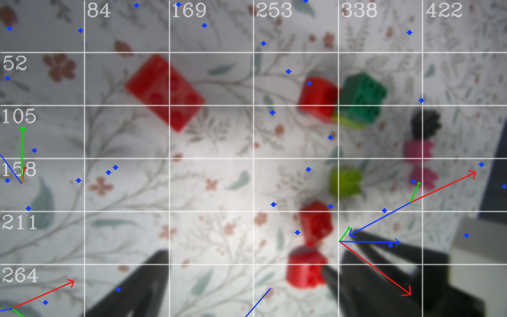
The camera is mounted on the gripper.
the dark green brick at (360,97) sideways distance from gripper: Right 0.093 meters.
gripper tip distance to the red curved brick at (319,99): 0.152 meters.
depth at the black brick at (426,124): 0.272 meters.
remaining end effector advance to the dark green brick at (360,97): 0.096 meters.
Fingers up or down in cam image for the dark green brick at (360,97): Up.
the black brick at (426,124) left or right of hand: Right.
